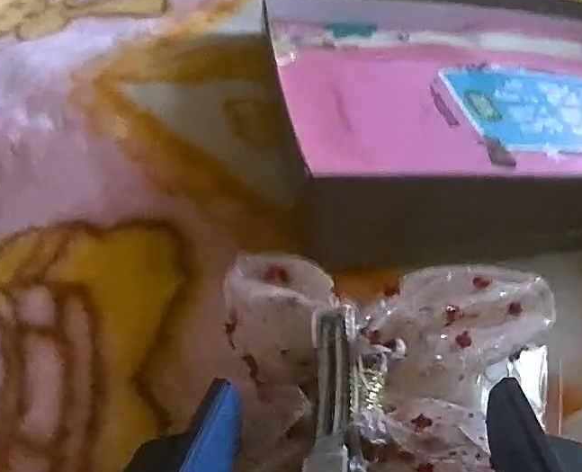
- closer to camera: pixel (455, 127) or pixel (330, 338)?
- Pixel (330, 338)
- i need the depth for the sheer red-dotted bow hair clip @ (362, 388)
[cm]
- 11.8 cm
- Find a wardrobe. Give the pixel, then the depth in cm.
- Not in the image
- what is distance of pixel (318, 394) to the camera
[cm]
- 11.9 cm
